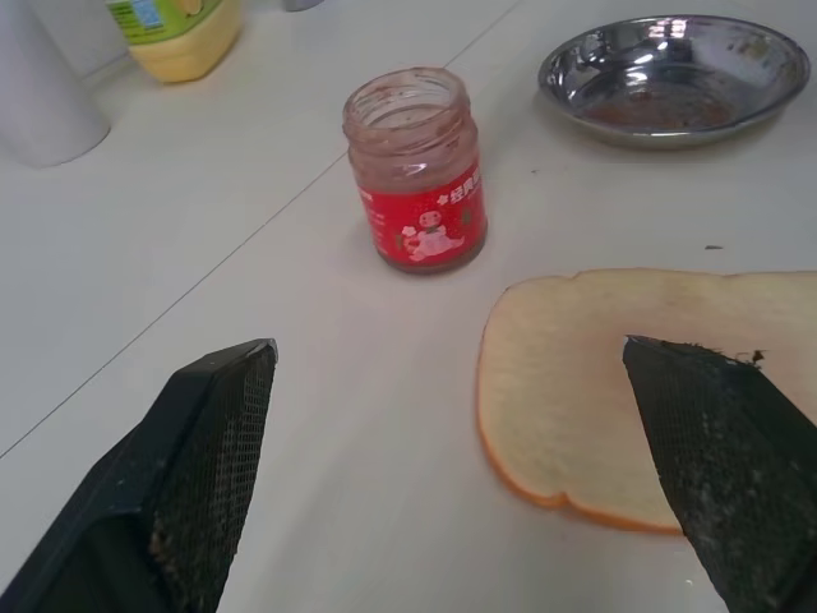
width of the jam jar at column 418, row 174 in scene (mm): 52
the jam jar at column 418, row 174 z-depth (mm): 202
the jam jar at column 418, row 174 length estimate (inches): 4
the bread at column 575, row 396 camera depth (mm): 177
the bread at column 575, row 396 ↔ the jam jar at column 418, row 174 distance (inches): 4
